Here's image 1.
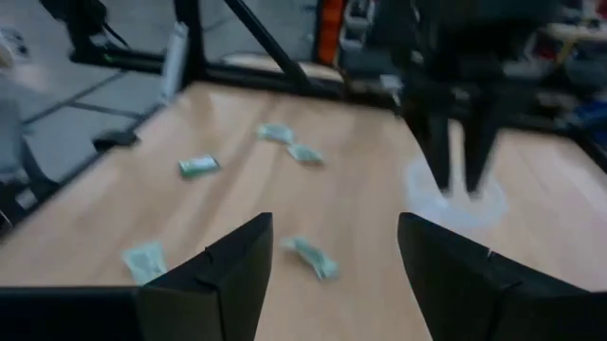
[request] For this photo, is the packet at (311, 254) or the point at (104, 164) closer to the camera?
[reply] the packet at (311, 254)
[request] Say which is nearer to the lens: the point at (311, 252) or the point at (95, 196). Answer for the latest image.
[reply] the point at (311, 252)
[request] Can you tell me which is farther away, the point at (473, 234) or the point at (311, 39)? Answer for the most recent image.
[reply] the point at (311, 39)
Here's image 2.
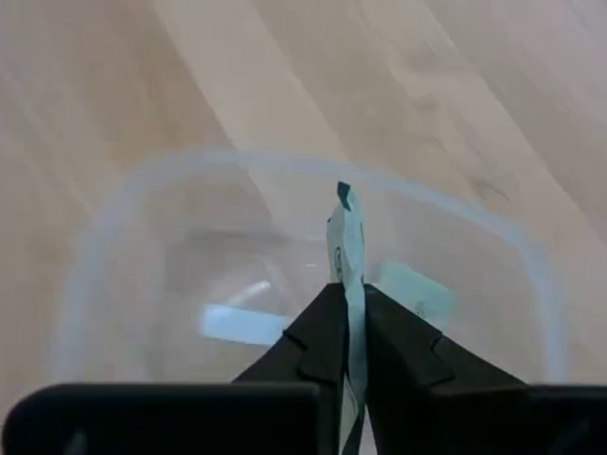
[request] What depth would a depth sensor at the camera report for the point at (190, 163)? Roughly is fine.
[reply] 18 centimeters
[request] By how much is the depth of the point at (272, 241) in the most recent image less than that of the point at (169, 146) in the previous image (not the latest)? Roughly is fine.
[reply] 27 centimeters
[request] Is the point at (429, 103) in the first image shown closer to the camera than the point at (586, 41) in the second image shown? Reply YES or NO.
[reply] YES
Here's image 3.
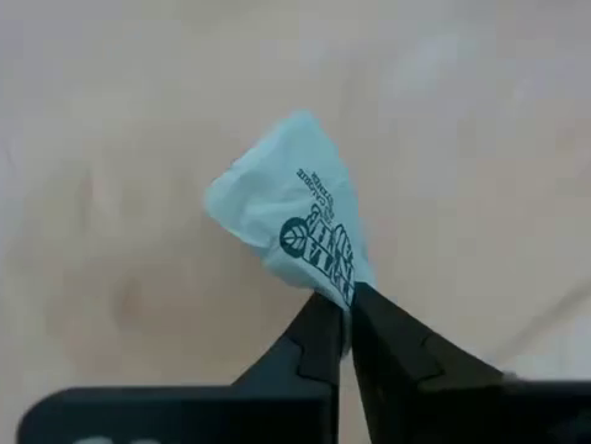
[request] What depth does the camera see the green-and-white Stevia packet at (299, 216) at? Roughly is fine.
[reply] 9 centimeters
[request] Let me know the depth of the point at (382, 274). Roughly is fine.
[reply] 13 centimeters
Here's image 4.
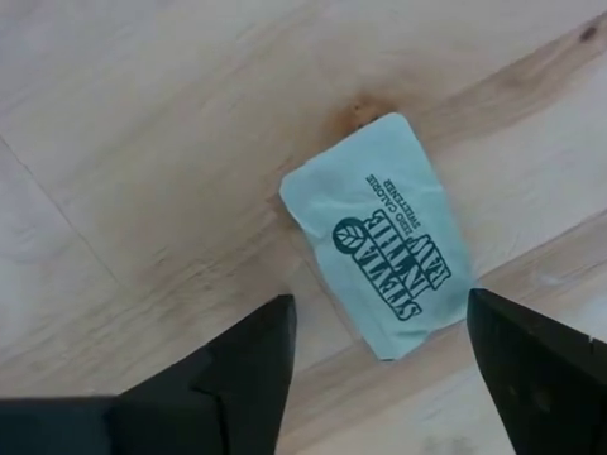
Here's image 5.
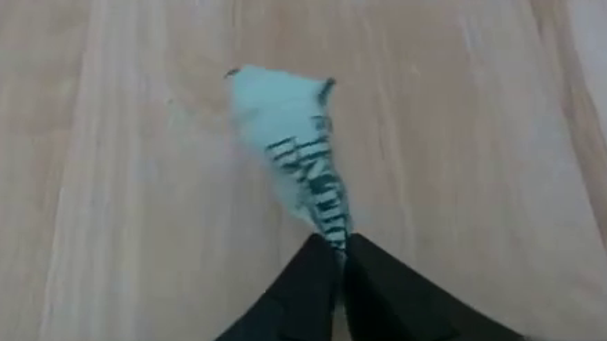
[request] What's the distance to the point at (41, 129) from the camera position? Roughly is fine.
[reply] 11 centimeters
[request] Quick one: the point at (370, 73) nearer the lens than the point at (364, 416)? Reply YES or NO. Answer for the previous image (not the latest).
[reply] YES
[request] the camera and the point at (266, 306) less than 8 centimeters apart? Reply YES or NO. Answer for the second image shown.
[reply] NO
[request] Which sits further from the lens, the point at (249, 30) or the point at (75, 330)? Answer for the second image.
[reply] the point at (249, 30)
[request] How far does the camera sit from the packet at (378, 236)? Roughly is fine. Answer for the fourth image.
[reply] 9 centimeters
